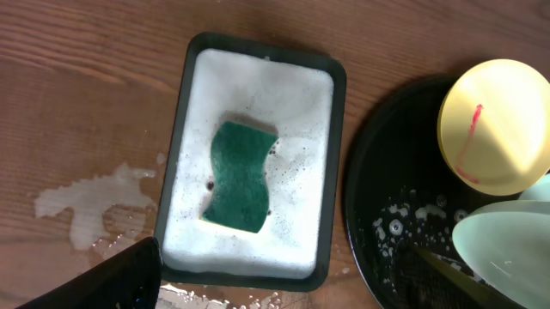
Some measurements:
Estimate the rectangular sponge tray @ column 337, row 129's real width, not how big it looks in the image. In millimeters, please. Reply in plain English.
The estimated width of the rectangular sponge tray @ column 337, row 129 is 202 mm.

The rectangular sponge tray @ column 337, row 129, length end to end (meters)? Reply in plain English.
End to end, the rectangular sponge tray @ column 337, row 129 spans about 0.283 m.

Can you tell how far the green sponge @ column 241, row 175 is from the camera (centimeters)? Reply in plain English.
From where the picture was taken, the green sponge @ column 241, row 175 is about 31.2 cm away.

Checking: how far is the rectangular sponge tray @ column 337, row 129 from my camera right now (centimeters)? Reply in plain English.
Seen from the camera, the rectangular sponge tray @ column 337, row 129 lies at a depth of 35.4 cm.

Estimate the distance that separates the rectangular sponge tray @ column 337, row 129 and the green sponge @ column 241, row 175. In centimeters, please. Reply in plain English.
The actual distance between the rectangular sponge tray @ column 337, row 129 and the green sponge @ column 241, row 175 is close to 13.5 cm.

